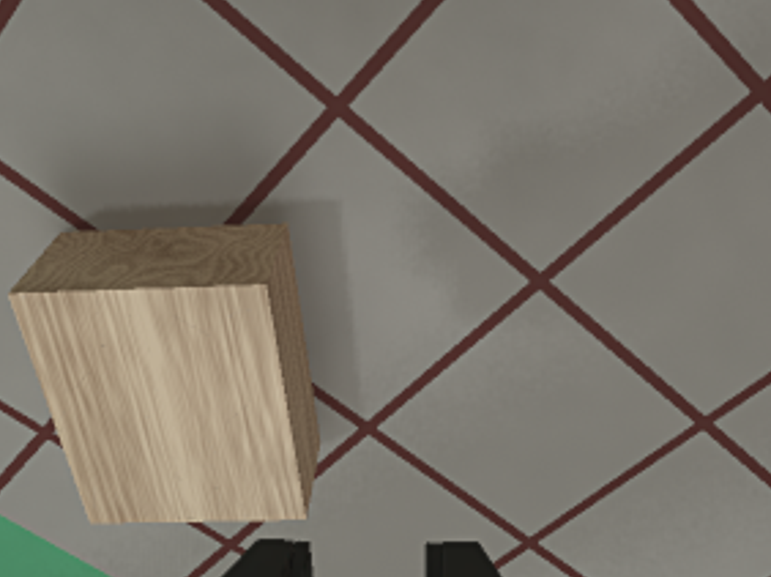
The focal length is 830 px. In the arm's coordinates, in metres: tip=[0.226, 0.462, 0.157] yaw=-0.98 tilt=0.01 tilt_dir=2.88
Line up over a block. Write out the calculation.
Block: pixel (176, 370)
Where the gripper would land: (390, 335)
Offset right in the picture ≈ -0.040 m
Offset up in the picture ≈ 0.009 m, after correcting for the viewing angle (in raw pixels, the point is below the landing spot)
Picture right, in the arm's axes = (cos(yaw), sin(yaw)) = (cos(-0.98), sin(-0.98)) = (0.557, -0.830)
Picture up, in the arm's axes = (-sin(yaw), cos(yaw)) = (0.830, 0.557)
Move = offset right × picture right + offset up × picture up = -0.040 × (0.557, -0.830) + 0.009 × (0.830, 0.557) = (-0.015, 0.038) m
New position = tip + move = (0.226, 0.462) + (-0.015, 0.038) = (0.211, 0.500) m
Length of the move = √((-0.015)² + 0.038²) = 0.041 m
Lined up already (within 0.02 m)? 0.041 ≥ 0.02, so no
